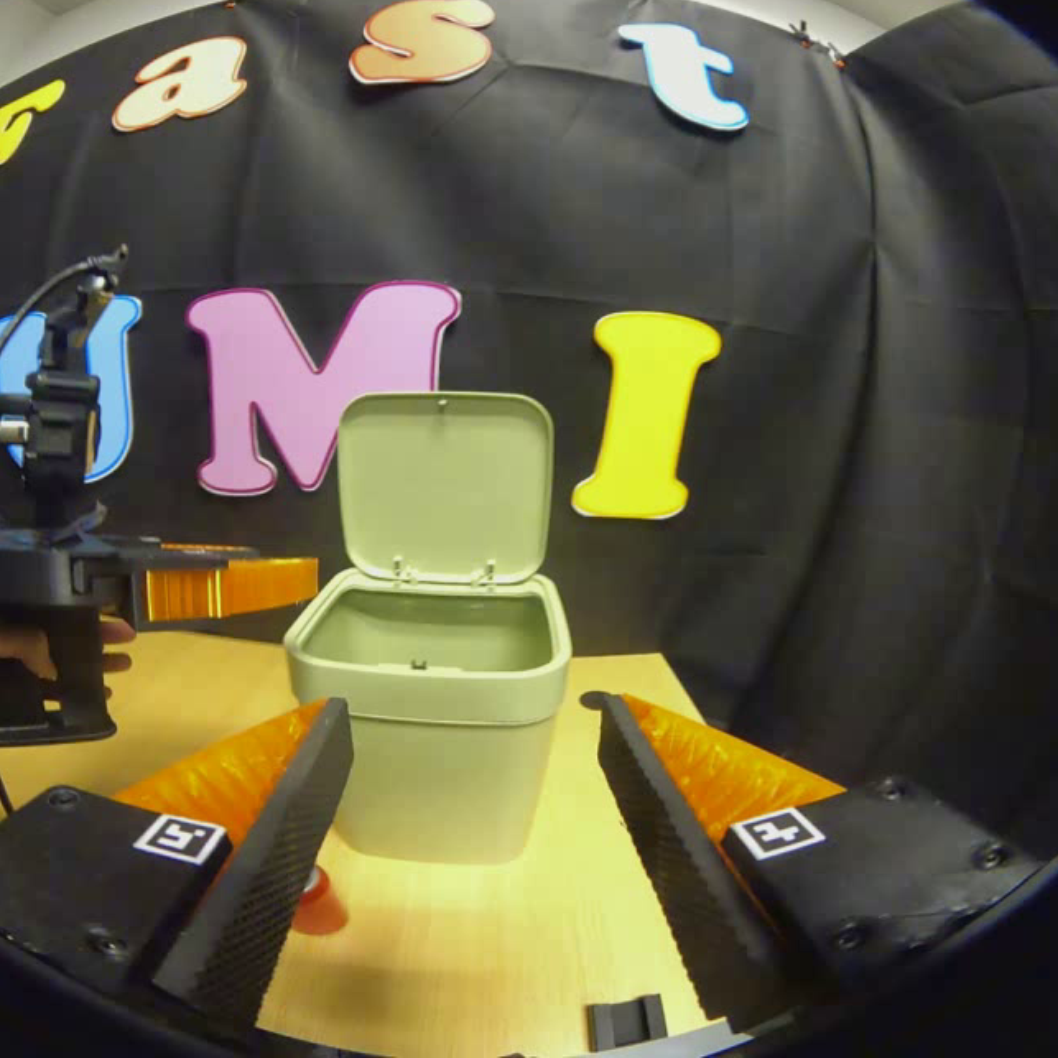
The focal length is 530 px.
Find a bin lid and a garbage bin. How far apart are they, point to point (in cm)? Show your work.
Bin lid: pixel (445, 451), depth: about 46.7 cm
Garbage bin: pixel (430, 635), depth: about 54.1 cm
Offset across the image: about 21.5 cm
Depth offset = 54.1 - 46.7 = 7.4 cm
Straight-line distance = sqrt(offset across the image^2 + depth offset^2) = sqrt(21.5^2 + 7.4^2) = 22.7 cm
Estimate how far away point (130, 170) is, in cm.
49.2
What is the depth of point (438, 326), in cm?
58.4
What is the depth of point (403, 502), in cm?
48.7
